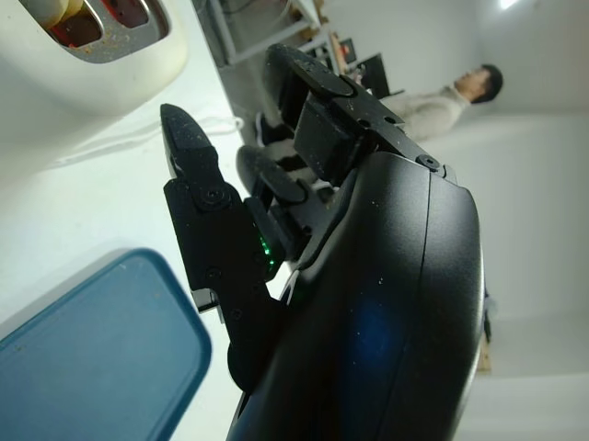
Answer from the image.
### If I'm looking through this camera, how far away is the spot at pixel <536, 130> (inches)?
121.4 in, roughly.

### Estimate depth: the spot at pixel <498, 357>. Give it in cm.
Approximately 341.7 cm.

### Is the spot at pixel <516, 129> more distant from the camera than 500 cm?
No.

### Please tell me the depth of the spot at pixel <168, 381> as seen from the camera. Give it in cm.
28.0 cm.

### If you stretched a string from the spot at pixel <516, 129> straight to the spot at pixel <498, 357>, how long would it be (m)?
approx 2.800 m

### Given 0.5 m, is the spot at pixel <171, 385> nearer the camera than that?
Yes.

